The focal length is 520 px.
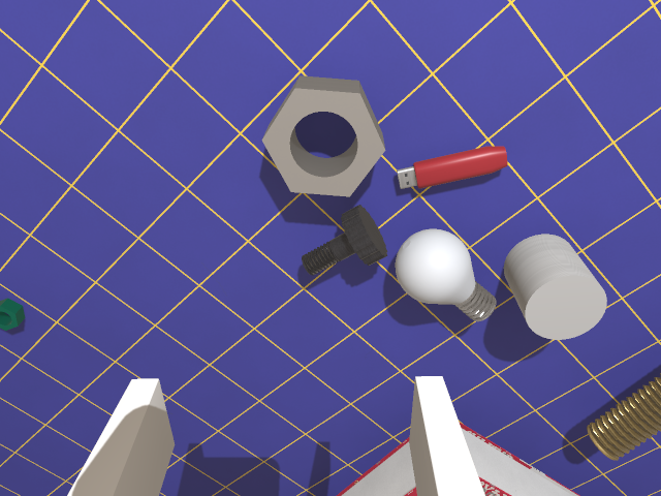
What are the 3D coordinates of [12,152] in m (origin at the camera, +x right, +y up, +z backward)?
(-0.130, 0.039, -0.214)

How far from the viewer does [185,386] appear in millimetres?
276

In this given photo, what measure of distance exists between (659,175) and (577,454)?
0.545 ft

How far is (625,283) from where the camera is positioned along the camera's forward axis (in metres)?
0.236

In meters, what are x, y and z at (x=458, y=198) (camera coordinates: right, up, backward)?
(0.053, 0.020, -0.218)

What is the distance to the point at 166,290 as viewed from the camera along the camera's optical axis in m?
0.246

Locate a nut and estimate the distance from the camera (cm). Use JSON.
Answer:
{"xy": [12, 313], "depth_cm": 24.7}

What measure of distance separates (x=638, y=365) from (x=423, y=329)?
0.109 m

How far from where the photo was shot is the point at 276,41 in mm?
190

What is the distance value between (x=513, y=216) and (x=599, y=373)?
0.104 metres

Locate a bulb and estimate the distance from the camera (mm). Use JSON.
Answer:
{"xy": [442, 273], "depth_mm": 202}

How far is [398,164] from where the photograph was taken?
21.2 centimetres

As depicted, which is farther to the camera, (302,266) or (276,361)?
(276,361)

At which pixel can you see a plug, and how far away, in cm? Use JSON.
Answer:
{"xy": [453, 167], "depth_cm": 20.3}

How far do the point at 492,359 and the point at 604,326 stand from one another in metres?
0.054

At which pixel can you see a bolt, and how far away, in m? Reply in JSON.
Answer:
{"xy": [349, 243], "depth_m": 0.212}

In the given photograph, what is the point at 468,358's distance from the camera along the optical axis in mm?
261

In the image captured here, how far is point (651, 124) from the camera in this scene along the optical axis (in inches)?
7.90

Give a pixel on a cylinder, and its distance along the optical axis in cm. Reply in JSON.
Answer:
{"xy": [554, 287], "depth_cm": 20.0}

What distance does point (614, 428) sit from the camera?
25.0 cm

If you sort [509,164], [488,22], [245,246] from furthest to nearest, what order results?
[245,246] > [509,164] > [488,22]

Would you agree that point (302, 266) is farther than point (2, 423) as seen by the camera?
No
